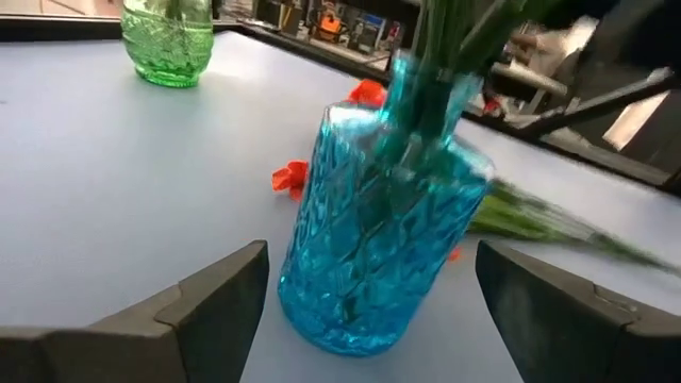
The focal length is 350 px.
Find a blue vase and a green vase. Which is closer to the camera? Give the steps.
Blue vase: pixel (398, 180), depth ≈ 10.1 cm
Green vase: pixel (166, 26), depth ≈ 28.5 cm
Compare the depths: 10.1 < 28.5
Answer: blue vase
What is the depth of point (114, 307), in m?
0.126
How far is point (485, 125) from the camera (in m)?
0.530
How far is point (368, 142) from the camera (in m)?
0.106
